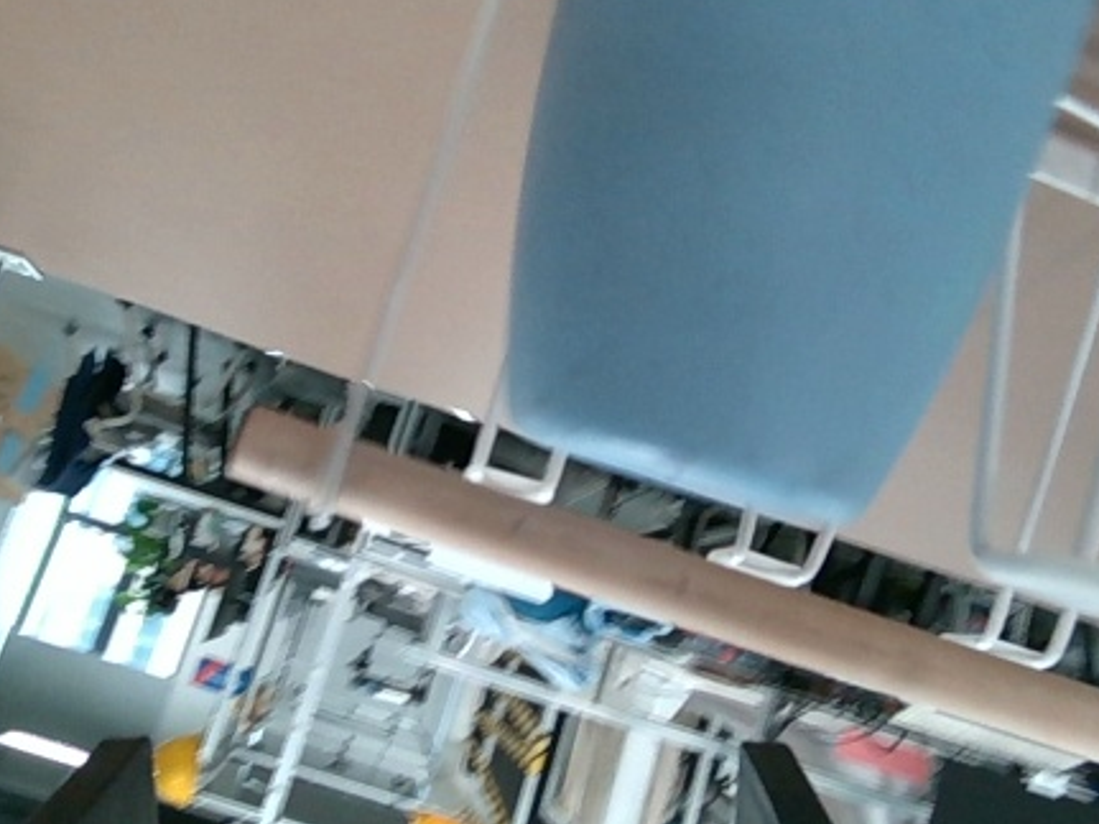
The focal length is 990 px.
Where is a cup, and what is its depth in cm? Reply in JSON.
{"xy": [807, 161], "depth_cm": 11.8}
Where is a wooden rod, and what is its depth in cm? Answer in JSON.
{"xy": [707, 595], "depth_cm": 18.0}
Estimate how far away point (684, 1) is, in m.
0.12
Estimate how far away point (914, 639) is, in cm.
18.6
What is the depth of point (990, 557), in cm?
15.9
